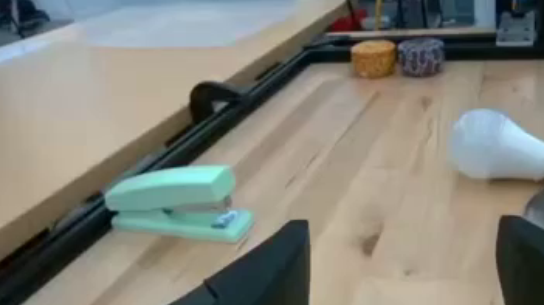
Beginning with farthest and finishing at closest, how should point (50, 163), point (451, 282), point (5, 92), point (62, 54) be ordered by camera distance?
point (62, 54) > point (5, 92) > point (50, 163) > point (451, 282)

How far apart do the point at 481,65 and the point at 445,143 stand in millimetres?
249

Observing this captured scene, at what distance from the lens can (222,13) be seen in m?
0.95

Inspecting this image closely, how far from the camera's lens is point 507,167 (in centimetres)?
36.4

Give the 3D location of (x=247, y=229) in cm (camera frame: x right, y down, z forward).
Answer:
(-1.8, 6.1, 40.3)

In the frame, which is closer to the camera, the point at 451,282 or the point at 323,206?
the point at 451,282

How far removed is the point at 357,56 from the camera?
680mm

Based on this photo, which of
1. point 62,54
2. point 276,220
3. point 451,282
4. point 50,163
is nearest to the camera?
point 451,282

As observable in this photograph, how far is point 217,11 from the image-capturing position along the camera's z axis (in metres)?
0.95

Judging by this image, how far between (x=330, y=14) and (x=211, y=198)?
83.2 cm

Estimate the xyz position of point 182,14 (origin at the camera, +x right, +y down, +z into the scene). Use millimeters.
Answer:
(-158, -252, 961)

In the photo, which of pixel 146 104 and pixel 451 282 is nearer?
pixel 451 282

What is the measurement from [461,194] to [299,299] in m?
0.33

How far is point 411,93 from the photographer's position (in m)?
0.61

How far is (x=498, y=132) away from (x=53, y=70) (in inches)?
32.06

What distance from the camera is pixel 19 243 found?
1.418ft

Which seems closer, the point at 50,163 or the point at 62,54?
the point at 50,163

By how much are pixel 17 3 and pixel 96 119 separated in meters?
5.47

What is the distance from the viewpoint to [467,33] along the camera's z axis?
0.74 m

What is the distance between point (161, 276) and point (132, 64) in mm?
615

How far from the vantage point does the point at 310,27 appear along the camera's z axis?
1027 mm

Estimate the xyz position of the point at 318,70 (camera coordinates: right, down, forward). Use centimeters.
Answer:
(7.4, -12.6, 77.4)

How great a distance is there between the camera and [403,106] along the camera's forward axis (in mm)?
578
